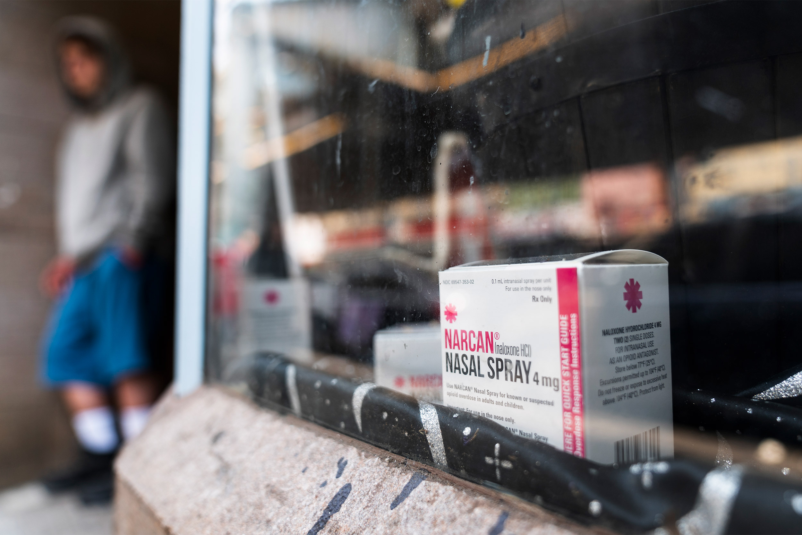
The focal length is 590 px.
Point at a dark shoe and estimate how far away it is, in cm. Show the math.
Location: (79, 471)
Endpoints: (45, 487), (115, 454)
Size in the image = √((115 - 45)² + (487 - 454)²) = 77 px
Real size ≈ 26.7 cm
Depth = focal length × real size / size in the image = 590 × 26.7 / 77 = 204.6 cm
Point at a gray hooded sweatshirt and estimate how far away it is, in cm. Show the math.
Location: (111, 159)
Endpoints: (104, 24), (114, 243)
Size in the image = √((114 - 104)² + (243 - 24)²) = 219 px
Real size ≈ 80.0 cm
Depth = focal length × real size / size in the image = 590 × 80.0 / 219 = 215.5 cm
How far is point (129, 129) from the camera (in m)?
2.16
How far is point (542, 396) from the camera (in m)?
0.80
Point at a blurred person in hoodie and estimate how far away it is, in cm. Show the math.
Location: (106, 249)
Endpoints: (102, 498), (110, 29)
Size in the image = √((110 - 102)² + (498 - 29)²) = 469 px
Real size ≈ 168.1 cm
Depth = focal length × real size / size in the image = 590 × 168.1 / 469 = 211.5 cm
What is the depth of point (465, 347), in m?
0.87
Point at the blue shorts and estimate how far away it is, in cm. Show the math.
Location: (101, 324)
Endpoints: (58, 385), (148, 262)
Size in the image = √((148 - 58)² + (385 - 262)²) = 152 px
Real size ≈ 53.3 cm
Depth = focal length × real size / size in the image = 590 × 53.3 / 152 = 206.9 cm
